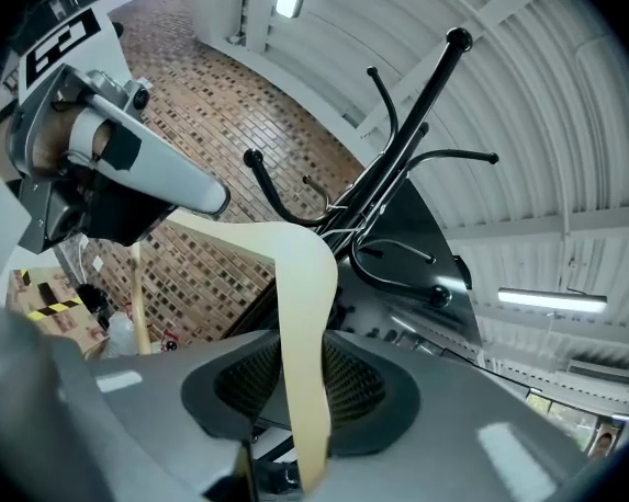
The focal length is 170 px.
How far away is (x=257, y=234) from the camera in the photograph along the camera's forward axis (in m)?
0.131

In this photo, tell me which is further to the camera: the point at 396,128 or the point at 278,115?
the point at 278,115

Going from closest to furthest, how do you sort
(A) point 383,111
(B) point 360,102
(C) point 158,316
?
(C) point 158,316 < (A) point 383,111 < (B) point 360,102

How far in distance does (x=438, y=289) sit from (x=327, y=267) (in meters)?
0.102

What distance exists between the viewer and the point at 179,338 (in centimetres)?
81.0

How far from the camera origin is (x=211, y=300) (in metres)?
0.899

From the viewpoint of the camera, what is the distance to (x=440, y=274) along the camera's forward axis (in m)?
0.425

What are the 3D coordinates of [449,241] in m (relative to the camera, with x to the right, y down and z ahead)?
(1.434, -0.100, 1.506)

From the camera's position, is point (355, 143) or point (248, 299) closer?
point (248, 299)

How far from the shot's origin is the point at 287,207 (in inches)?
42.38

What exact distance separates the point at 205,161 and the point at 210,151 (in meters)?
0.080

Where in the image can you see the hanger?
(298,272)

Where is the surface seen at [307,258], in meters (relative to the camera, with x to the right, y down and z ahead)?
(-0.005, 0.005, 0.119)

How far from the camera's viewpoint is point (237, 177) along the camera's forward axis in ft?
3.181

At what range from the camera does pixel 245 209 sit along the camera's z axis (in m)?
0.989

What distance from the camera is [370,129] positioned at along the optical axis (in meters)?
1.200

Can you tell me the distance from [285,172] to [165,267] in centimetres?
101.2

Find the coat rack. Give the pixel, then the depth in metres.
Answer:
(395, 184), 0.221 metres

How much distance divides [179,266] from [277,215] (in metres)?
0.705
